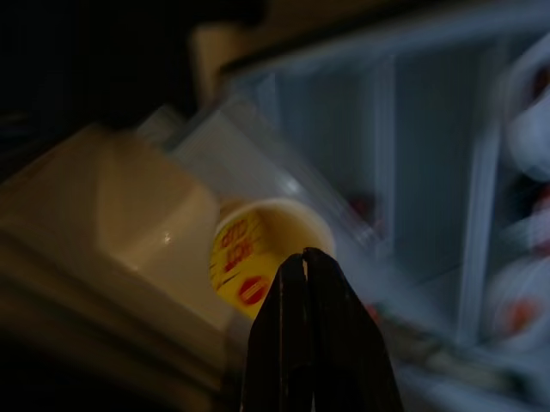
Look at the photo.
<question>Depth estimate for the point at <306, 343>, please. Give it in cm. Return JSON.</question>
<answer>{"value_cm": 7}</answer>
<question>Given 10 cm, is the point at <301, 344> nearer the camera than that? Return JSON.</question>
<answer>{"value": true}</answer>
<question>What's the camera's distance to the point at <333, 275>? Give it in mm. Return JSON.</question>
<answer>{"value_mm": 90}</answer>
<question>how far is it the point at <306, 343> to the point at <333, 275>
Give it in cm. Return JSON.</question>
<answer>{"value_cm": 2}</answer>
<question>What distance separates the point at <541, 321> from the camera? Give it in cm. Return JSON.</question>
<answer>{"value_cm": 46}</answer>
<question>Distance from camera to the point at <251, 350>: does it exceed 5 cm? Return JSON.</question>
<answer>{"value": true}</answer>
